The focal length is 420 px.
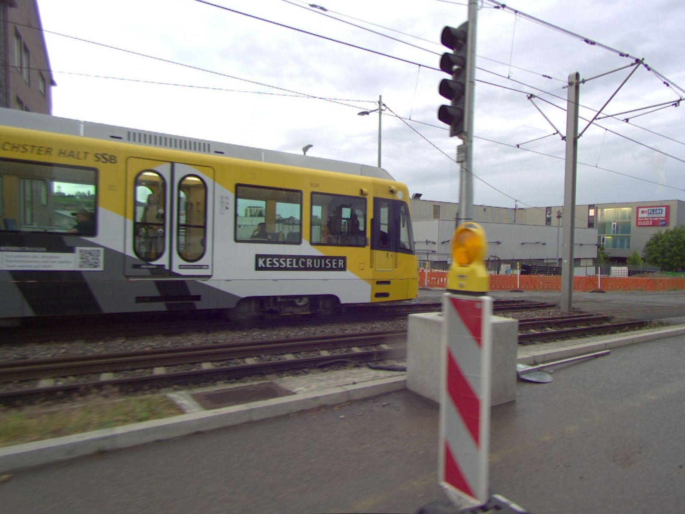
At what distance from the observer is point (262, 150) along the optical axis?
9390 mm

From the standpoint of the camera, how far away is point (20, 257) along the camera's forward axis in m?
7.19

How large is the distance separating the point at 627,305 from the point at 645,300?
10.8 feet

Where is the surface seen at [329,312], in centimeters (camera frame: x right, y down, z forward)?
(-31, 132, 1054)

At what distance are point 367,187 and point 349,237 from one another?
4.09 ft

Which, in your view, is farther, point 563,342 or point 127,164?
point 127,164

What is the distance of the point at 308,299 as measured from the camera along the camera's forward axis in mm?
10163

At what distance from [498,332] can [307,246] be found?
5855mm

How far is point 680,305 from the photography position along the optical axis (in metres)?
14.2

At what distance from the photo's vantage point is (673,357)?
6232 mm

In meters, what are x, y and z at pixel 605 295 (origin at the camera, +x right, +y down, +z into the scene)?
(11.13, 1.57, 17.22)

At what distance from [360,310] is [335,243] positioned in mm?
1988

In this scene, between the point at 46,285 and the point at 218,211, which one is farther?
the point at 218,211

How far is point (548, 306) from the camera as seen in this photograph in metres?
13.2

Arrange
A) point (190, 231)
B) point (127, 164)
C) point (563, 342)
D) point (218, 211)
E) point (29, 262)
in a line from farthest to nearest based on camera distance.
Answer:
point (190, 231), point (218, 211), point (127, 164), point (29, 262), point (563, 342)

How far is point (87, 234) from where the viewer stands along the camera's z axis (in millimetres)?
7615

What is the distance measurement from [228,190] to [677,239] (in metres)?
83.5

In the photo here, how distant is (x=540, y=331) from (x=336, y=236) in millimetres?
5627

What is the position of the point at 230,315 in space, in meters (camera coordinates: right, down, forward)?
(-2.44, 1.24, 9.35)

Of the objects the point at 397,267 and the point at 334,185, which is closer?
the point at 334,185

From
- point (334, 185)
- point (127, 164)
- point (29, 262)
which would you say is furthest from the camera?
point (334, 185)

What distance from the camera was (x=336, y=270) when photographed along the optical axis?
9915 mm

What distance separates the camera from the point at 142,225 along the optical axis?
30.4 ft
